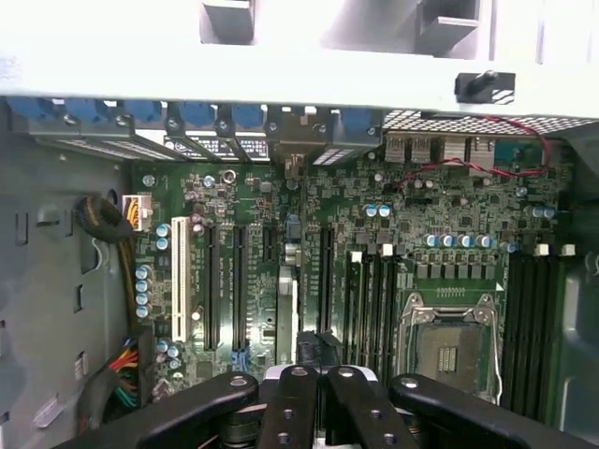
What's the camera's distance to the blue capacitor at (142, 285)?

I'd say 25.4 cm.

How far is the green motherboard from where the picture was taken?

About 27.2 cm.

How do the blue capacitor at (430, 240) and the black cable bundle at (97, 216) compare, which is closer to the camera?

The black cable bundle.

